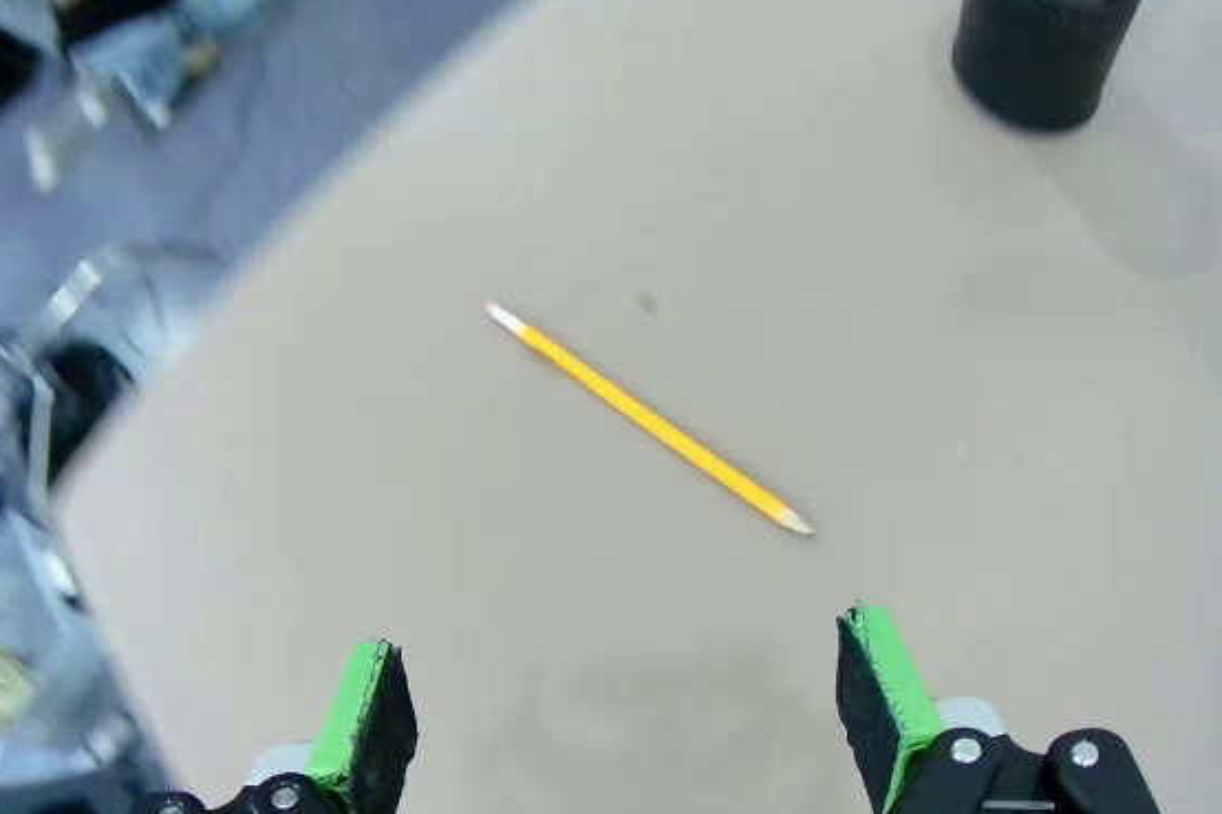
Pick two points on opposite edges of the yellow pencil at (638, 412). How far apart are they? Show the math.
True size ≈ 18.1 cm
Edge pixels: (486, 306), (810, 532)
Size in pixels = √((810 - 486)² + (532 - 306)²) = 395 px
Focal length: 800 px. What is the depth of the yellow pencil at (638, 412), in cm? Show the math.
Depth = focal length × true size / size in pixels = 800 × 18.1 / 395 = 36.7 cm
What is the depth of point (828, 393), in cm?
33.0
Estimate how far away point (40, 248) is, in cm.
188.0
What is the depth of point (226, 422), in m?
0.417
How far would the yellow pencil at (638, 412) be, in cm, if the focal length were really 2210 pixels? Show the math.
Depth = focal length × true size / size in pixels = 2210 × 18.1 / 395 = 101.3 cm
